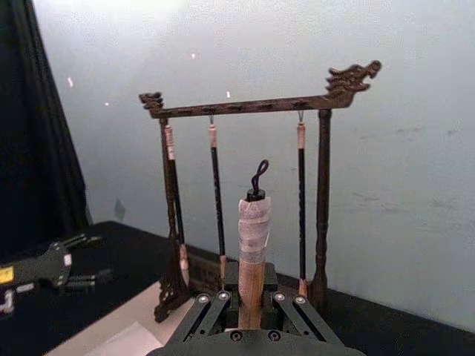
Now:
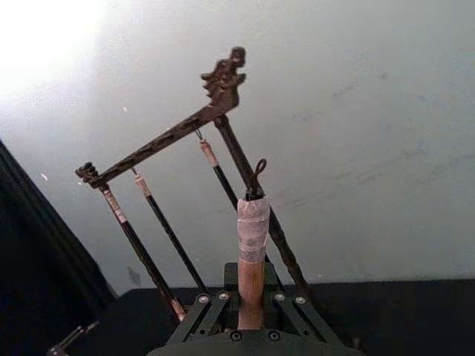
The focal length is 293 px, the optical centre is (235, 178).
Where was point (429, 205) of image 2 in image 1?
[432, 251]
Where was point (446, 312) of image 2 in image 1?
[409, 339]
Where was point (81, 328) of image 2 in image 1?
[84, 236]
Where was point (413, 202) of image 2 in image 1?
[420, 243]
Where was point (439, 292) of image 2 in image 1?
[407, 323]
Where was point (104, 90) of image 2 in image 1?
[180, 30]
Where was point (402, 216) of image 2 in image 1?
[405, 251]
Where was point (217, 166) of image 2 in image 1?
[302, 149]
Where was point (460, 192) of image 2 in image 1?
[463, 251]
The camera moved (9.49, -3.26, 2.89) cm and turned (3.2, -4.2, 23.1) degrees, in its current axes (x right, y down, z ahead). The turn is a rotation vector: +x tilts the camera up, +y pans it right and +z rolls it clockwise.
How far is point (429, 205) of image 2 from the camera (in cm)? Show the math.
Same point in image 1: (432, 251)
Lens distortion: small
Corrected for the turn = (432, 251) rotated by (-3.2, 4.2, -23.1) degrees = (484, 179)
Parallax in x = 484 − 429 = 55 px
Pixels from centre = 484 − 235 = 249 px
Depth = (focal length × move right − pixels from centre × move ahead) ÷ parallax = (293 × 9.49 − 249 × 2.89) ÷ 55 = (2780.57 − 719.61) ÷ 55 = 2060.96 ÷ 55 = 37.5 cm
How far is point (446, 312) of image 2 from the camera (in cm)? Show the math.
Same point in image 1: (409, 339)
Lens distortion: small
Corrected for the turn = (409, 339) rotated by (-3.2, 4.2, -23.1) degrees = (502, 277)
Parallax in x = 502 − 446 = 56 px
Pixels from centre = 502 − 235 = 267 px
Depth = (focal length × move right − pixels from centre × move ahead) ÷ parallax = (293 × 9.49 − 267 × 2.89) ÷ 56 = (2780.57 − 771.63) ÷ 56 = 2008.94 ÷ 56 = 35.9 cm
